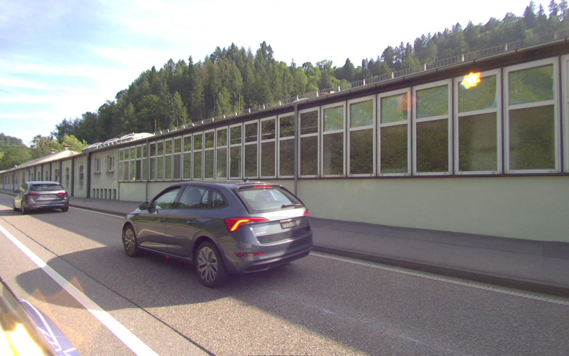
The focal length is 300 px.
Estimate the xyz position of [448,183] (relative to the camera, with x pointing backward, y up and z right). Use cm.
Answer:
(-750, -17, 427)

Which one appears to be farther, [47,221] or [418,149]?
[47,221]

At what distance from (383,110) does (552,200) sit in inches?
173

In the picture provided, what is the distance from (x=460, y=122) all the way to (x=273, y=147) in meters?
6.17

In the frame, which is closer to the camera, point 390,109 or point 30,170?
point 390,109

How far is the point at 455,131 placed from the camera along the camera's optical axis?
290 inches

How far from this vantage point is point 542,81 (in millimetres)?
6341

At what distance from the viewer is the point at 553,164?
6224 millimetres

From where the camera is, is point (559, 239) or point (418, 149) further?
point (418, 149)

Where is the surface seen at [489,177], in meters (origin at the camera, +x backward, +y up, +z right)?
(-6.95, -0.01, 4.93)

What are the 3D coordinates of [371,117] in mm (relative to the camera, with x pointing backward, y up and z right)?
(-8941, 1742, 2754)

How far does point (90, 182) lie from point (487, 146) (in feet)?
96.4

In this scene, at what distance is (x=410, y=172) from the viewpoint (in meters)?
8.07

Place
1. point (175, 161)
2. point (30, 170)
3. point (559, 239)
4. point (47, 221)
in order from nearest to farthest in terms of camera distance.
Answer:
point (559, 239)
point (47, 221)
point (175, 161)
point (30, 170)

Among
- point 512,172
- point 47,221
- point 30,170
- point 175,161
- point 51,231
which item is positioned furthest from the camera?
point 30,170

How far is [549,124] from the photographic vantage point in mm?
6221

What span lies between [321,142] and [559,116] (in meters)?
5.85

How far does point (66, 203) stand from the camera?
13278mm

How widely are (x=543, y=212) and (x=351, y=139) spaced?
4.89 meters

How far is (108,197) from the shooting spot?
23.7m

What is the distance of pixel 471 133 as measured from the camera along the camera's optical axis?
7.94 metres

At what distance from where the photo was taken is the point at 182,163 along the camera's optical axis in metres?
16.0

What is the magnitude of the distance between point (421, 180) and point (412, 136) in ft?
3.88
